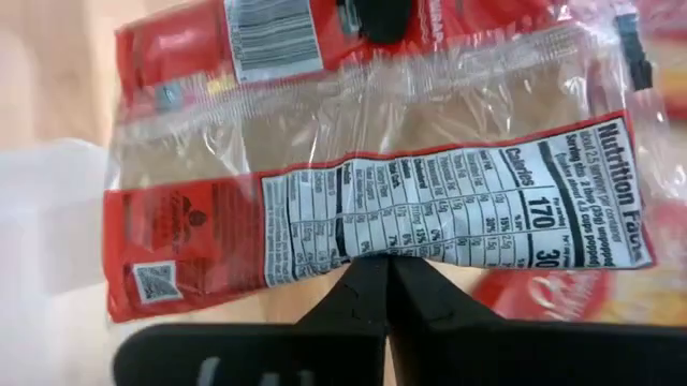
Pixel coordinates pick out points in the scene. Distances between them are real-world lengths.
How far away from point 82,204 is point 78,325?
0.265 feet

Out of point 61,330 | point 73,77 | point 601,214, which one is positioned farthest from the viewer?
point 73,77

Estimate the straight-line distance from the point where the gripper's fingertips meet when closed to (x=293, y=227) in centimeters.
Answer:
2.9

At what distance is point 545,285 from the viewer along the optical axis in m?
0.21

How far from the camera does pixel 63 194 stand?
0.24 metres

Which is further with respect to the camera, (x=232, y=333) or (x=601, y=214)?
(x=601, y=214)

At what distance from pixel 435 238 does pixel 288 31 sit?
87mm

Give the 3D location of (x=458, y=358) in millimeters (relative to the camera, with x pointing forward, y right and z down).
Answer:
(48, 15, 23)

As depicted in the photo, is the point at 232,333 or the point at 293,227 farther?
the point at 293,227

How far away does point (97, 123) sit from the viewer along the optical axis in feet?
0.85

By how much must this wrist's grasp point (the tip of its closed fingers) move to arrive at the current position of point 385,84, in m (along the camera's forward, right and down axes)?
(0.005, 0.002, -0.055)

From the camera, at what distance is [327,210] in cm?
10.5

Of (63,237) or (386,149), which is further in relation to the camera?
(63,237)

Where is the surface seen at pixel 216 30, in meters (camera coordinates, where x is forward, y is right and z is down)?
(0.124, -0.047, -0.059)

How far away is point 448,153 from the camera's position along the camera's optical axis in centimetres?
10.4

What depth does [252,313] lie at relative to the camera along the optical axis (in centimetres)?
22.2

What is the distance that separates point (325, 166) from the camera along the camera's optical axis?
0.359 ft

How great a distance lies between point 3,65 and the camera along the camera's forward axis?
0.902 feet

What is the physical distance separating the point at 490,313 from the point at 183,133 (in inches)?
4.47

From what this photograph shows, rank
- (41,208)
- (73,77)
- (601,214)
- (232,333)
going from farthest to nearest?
1. (73,77)
2. (41,208)
3. (601,214)
4. (232,333)

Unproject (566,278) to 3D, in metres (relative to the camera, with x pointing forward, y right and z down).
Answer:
(0.209, 0.131, 0.050)

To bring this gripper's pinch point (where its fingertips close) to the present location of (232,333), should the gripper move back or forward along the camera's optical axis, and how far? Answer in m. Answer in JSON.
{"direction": "back", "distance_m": 0.074}

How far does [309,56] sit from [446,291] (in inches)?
3.57

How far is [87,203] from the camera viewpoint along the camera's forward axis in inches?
9.48

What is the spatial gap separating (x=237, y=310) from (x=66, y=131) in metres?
0.19

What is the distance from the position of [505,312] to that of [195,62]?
0.20 metres

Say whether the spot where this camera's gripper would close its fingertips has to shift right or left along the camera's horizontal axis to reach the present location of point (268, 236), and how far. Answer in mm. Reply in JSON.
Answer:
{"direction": "left", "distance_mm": 36}
